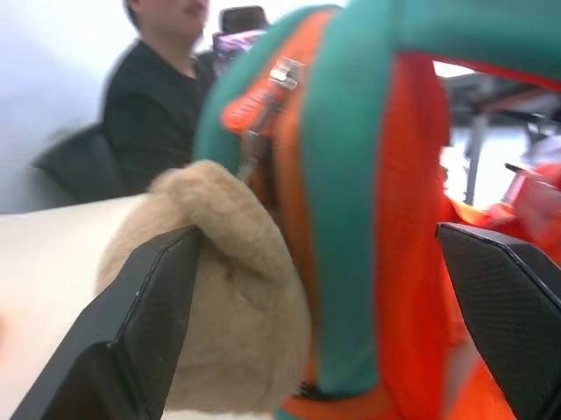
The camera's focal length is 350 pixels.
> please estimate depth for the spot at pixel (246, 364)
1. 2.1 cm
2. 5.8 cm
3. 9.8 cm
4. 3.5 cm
3. 9.8 cm
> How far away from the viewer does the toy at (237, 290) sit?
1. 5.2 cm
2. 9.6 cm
2. 9.6 cm
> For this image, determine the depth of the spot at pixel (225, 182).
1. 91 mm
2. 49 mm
1. 91 mm
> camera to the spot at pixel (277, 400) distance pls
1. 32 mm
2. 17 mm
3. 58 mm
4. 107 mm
4. 107 mm
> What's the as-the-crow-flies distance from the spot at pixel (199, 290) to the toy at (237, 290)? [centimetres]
1.1 cm
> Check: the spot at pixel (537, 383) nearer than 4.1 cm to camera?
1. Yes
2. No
2. No
